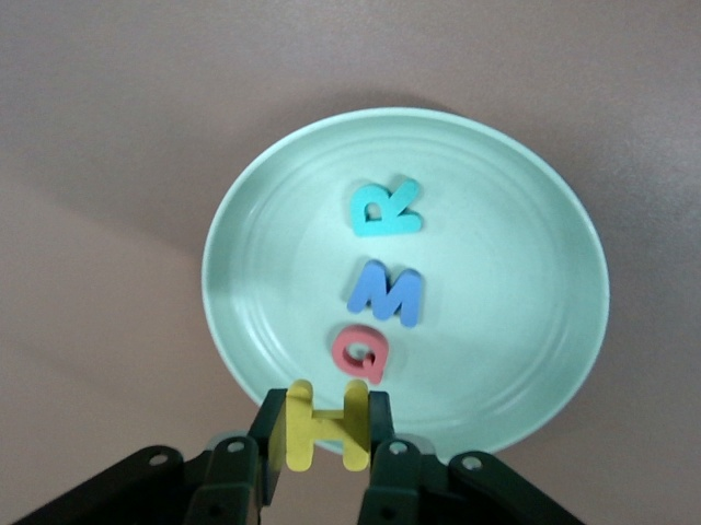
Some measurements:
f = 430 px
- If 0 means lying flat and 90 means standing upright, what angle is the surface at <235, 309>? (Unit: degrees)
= 43
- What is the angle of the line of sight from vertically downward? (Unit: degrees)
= 25
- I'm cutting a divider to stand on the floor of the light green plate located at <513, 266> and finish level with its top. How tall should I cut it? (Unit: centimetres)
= 2.3
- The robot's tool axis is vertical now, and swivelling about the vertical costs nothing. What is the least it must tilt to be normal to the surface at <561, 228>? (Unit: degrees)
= 55
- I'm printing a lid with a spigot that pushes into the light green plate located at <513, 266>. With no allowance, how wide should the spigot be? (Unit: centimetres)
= 18.6
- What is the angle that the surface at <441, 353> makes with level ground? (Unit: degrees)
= 2
